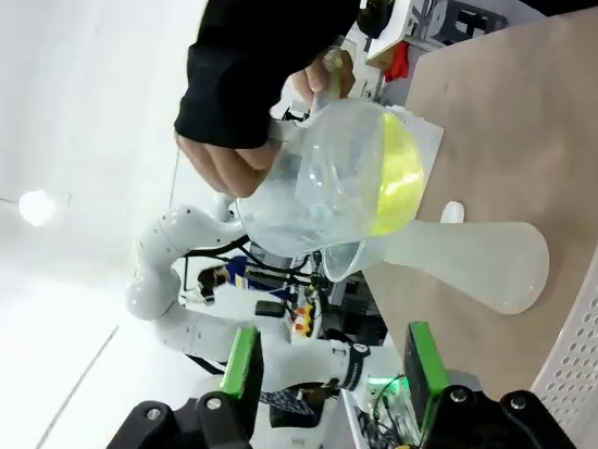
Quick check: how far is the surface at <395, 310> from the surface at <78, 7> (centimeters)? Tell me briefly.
Just about 473 centimeters.

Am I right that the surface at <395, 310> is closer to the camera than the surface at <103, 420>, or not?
yes

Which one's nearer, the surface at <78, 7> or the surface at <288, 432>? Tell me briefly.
The surface at <288, 432>, it seems.

